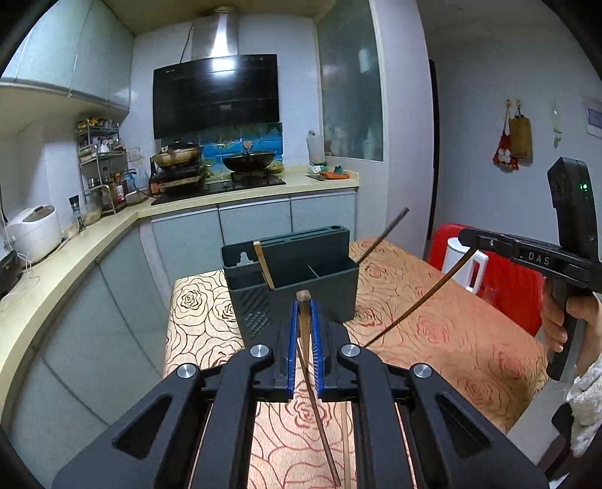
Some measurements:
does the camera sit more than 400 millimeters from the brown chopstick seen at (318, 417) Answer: no
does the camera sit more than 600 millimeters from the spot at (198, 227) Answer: yes
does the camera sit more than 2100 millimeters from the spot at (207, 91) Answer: no
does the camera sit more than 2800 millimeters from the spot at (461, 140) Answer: no
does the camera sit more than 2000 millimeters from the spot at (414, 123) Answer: no
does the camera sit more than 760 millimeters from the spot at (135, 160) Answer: yes
